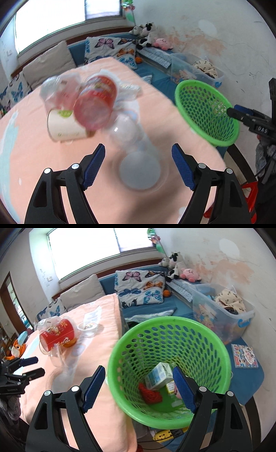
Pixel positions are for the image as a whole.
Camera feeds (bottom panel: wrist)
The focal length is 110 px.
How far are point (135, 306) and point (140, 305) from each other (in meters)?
0.05

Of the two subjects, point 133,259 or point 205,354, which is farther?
point 133,259

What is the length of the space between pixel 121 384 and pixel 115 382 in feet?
0.08

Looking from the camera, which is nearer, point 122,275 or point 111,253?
point 122,275

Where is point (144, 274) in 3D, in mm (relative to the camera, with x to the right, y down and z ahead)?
(59, -734, 1048)

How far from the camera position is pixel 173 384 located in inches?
13.10

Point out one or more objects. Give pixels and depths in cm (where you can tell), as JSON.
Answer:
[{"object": "red wrapper", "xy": [150, 395], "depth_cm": 32.8}, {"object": "clear storage bin", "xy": [222, 309]}, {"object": "yellow power strip", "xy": [164, 435]}, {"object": "green mesh basket", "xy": [169, 342]}, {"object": "milk carton", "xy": [158, 376], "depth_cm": 33.6}, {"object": "small clear tub", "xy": [87, 328]}]

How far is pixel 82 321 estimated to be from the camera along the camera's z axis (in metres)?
0.42

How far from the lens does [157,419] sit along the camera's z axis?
0.445 feet

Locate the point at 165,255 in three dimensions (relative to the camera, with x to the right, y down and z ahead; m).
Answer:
(0.393, -1.238, 1.176)

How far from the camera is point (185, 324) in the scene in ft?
0.90

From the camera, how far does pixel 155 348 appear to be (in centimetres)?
35.1

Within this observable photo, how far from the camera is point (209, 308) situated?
0.50 meters

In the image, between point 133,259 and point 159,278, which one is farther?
point 133,259

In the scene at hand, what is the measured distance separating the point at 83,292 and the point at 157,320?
116.6cm

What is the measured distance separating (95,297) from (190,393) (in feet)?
4.27

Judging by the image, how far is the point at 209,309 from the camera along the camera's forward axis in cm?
50.7

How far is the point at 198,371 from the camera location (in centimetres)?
29.2
